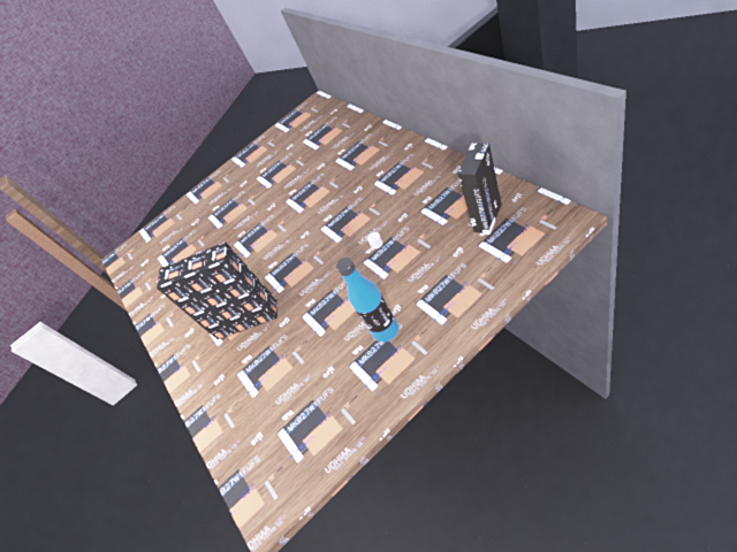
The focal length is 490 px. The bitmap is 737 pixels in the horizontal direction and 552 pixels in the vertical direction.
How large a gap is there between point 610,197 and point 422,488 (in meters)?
1.230

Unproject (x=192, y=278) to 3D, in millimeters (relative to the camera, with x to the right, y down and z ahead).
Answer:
(-366, 6, 1015)

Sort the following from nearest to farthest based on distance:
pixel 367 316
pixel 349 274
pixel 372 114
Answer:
pixel 349 274
pixel 367 316
pixel 372 114

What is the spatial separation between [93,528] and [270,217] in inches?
67.27

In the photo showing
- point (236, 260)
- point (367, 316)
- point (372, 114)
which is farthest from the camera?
point (372, 114)

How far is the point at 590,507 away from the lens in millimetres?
1528

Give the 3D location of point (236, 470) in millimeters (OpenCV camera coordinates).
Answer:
(-258, 382, 955)

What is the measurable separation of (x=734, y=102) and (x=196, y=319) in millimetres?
2567

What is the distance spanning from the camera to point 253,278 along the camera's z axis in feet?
3.623

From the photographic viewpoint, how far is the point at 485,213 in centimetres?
103.8

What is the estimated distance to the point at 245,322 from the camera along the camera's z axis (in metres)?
1.150

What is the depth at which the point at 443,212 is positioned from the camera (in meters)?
1.175

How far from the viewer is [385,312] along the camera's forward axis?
95.5 centimetres

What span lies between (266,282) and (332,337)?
0.920 ft

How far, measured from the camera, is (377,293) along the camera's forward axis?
0.918 metres

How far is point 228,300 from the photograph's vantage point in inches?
42.65

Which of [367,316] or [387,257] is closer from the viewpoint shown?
[367,316]

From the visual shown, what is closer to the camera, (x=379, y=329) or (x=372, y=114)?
(x=379, y=329)

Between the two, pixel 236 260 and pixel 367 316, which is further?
pixel 236 260

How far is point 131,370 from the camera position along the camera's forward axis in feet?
8.570

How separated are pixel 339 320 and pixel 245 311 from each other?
21.9 centimetres

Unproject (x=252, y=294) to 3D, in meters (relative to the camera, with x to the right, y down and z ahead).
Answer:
(-0.257, 0.042, 1.082)

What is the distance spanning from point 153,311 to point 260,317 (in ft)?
1.259
